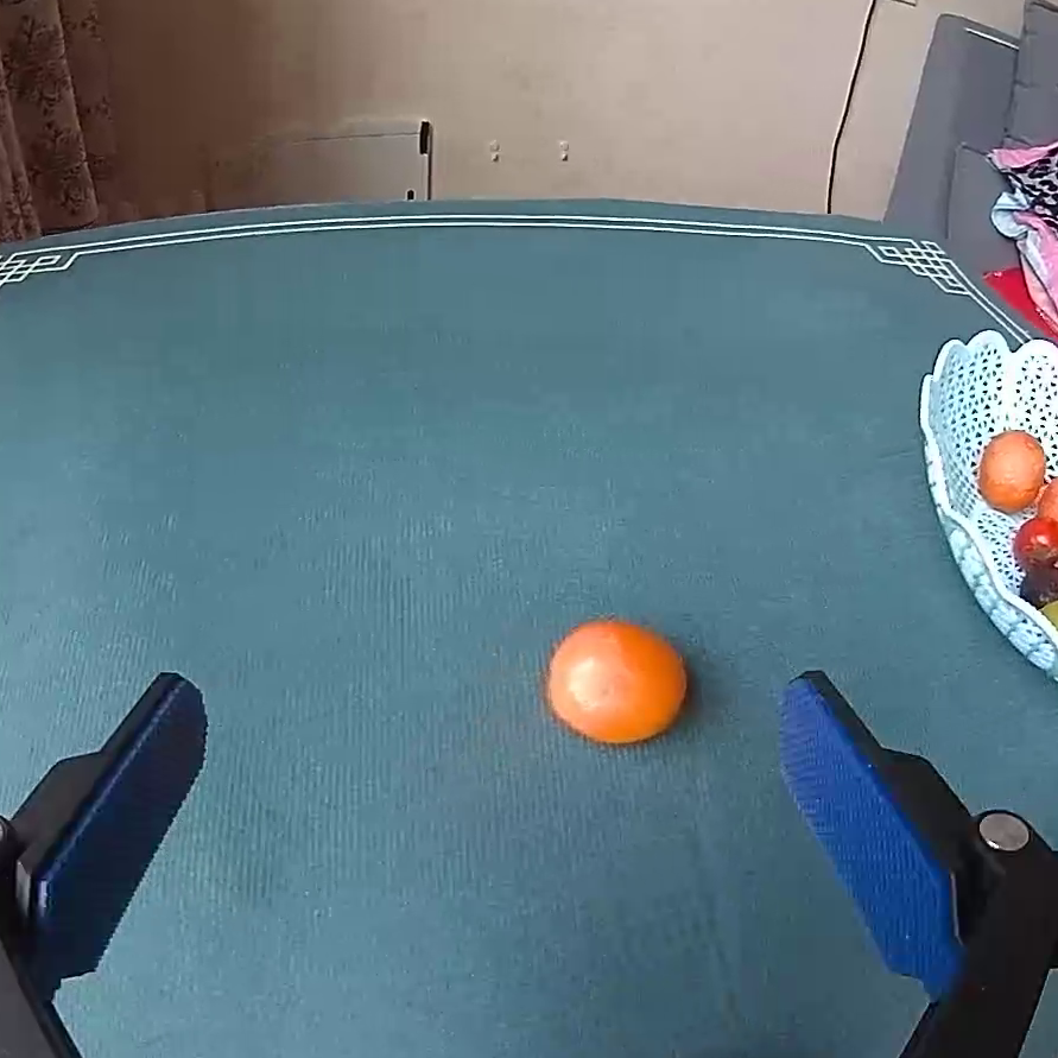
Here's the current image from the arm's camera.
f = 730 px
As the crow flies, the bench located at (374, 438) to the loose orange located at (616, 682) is 5.9 inches.
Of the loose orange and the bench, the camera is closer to the loose orange.
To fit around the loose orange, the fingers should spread 1.7 inches.
